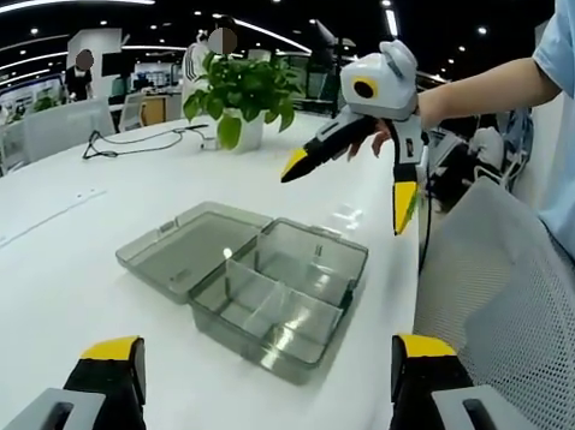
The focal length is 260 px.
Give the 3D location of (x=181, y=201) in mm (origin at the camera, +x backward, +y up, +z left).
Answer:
(-415, 26, 185)

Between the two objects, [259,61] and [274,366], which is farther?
[259,61]

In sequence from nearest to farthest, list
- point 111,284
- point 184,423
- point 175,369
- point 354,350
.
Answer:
1. point 184,423
2. point 175,369
3. point 354,350
4. point 111,284

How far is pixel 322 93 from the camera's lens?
77.22 inches

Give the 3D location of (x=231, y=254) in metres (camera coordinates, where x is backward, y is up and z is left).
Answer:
(-0.266, -0.042, 0.060)

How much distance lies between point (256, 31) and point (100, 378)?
557.7cm

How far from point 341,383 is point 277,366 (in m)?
0.056

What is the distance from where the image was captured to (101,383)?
2.14 inches

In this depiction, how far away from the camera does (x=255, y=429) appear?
0.433 feet

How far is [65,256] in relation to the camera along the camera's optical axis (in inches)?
9.55

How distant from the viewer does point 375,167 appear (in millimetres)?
751

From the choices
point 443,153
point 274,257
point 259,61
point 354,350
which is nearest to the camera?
point 354,350

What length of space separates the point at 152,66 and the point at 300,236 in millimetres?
5537

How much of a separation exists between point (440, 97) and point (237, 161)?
495 millimetres

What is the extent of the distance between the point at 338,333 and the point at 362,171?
1.802ft

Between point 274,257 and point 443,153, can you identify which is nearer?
point 274,257

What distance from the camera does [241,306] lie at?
23.5 centimetres

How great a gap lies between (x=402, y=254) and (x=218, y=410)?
0.322 m

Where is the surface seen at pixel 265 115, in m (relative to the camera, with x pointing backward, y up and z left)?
(-0.741, 0.308, 0.064)

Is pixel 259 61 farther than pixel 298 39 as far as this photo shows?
No

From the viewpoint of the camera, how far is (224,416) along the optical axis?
0.450ft

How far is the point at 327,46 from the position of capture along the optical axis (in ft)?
6.036

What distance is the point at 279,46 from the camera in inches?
174.12
